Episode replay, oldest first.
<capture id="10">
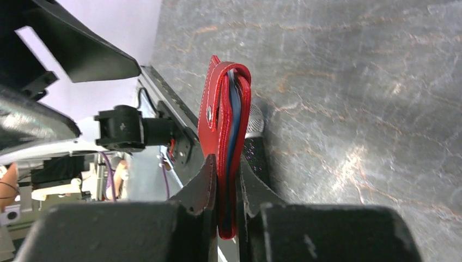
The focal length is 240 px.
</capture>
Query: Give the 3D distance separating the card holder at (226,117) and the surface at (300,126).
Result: 17.8 cm.
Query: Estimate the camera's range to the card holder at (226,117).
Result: 11.4 cm.
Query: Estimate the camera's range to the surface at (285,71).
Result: 28.8 cm.
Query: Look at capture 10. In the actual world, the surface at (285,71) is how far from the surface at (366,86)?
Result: 9.9 cm.
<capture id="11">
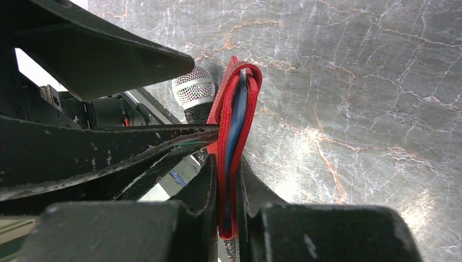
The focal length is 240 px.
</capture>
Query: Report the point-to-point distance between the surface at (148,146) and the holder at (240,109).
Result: 4.5 cm.
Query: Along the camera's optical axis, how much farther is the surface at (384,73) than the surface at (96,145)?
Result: 8.3 cm.
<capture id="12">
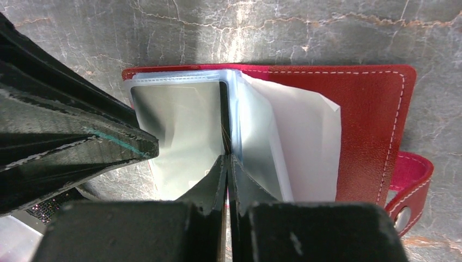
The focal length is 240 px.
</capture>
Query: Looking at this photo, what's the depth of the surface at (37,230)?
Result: 35.9 cm.
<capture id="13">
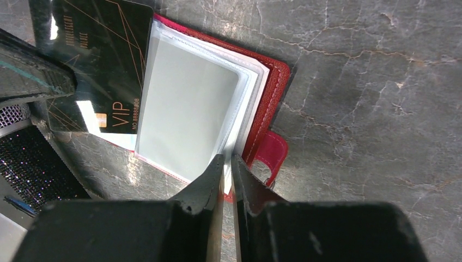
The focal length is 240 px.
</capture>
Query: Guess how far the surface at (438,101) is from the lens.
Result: 10.4 cm.
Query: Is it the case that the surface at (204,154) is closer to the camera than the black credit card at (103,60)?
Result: No.
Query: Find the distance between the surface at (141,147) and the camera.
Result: 17.2 cm.
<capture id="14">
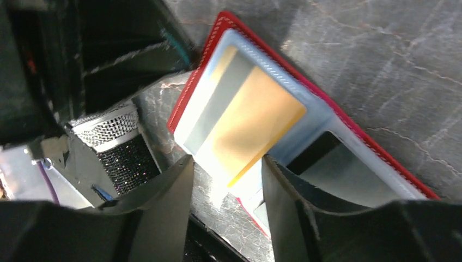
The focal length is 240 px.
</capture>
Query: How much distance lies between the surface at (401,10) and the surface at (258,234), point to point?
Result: 16.9 cm.
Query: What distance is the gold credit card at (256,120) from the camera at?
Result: 13.7 cm.
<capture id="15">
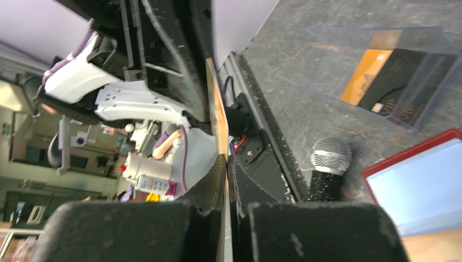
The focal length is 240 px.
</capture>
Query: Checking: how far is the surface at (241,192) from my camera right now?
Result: 8.6 cm.
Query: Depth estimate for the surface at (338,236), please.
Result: 3.1 cm.
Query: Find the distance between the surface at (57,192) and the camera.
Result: 442.8 cm.
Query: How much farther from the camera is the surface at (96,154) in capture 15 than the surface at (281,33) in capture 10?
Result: 459.3 cm.
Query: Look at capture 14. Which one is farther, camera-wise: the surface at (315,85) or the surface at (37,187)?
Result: The surface at (37,187).
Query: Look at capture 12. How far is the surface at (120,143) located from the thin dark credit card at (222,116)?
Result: 5.6 cm.
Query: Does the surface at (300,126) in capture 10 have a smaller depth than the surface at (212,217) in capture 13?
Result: No.
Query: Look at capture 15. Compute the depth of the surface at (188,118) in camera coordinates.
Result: 46.6 cm.
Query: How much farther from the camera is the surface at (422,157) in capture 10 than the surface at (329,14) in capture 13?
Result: 7.8 cm.
